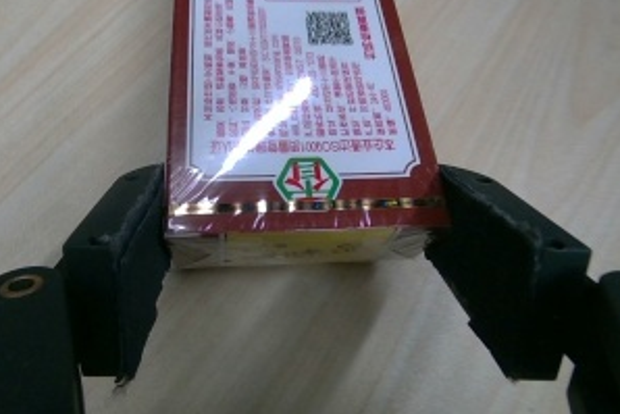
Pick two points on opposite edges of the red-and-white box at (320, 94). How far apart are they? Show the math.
Actual span ≈ 4.9 cm
Endpoints: (171, 94), (419, 94)
Span in the image = 419 - 171 = 248 px
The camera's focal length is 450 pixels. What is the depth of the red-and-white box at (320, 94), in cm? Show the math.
Depth = focal length · actual span / span in the image = 450 · 4.9 / 248 = 8.9 cm
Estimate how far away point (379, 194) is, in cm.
8.2
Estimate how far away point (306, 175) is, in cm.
8.2
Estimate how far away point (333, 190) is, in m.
0.082
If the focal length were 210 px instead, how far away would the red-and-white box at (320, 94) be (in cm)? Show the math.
Depth = focal length · actual span / span in the image = 210 · 4.9 / 248 = 4.1 cm
